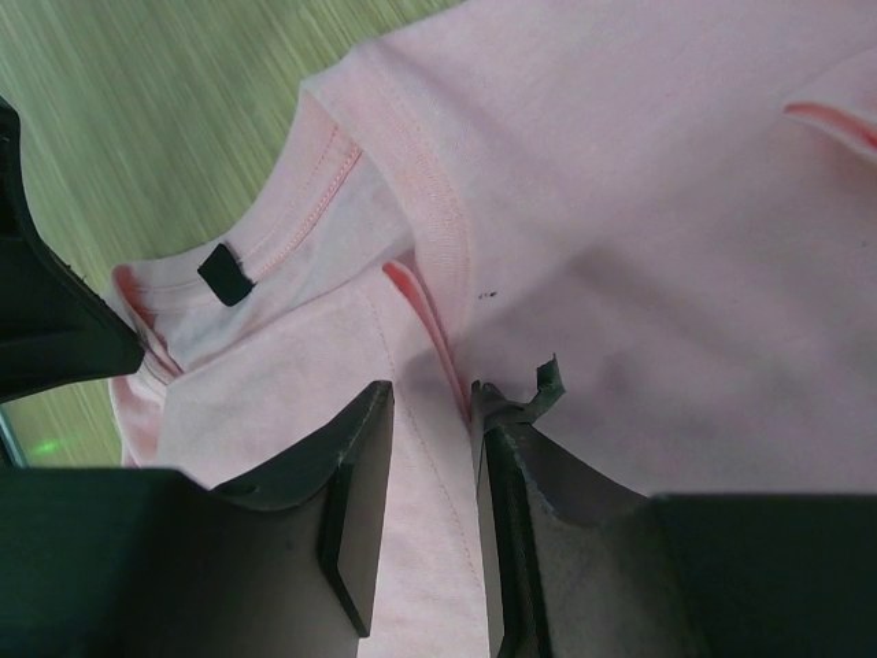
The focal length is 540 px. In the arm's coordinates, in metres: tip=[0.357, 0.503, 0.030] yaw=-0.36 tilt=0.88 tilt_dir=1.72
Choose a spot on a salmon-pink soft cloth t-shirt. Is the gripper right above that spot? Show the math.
Salmon-pink soft cloth t-shirt: pixel (625, 188)
Where the gripper would land: (440, 389)
Error right in the picture ~ 0.048 m
Error up in the picture ~ 0.053 m
Picture right, in the arm's axes = (cos(yaw), sin(yaw)) = (cos(-0.36), sin(-0.36)) = (0.936, -0.352)
Picture up, in the arm's axes = (-sin(yaw), cos(yaw)) = (0.352, 0.936)
Move = error right * picture right + error up * picture up = 0.048 * (0.936, -0.352) + 0.053 * (0.352, 0.936) = (0.064, 0.033) m
New position = tip + move = (0.357, 0.503) + (0.064, 0.033) = (0.421, 0.536) m
Distance to move = sqrt(0.064**2 + 0.033**2) = 0.072 m
Lined up (within 0.02 m)? 0.072 >= 0.02, so no
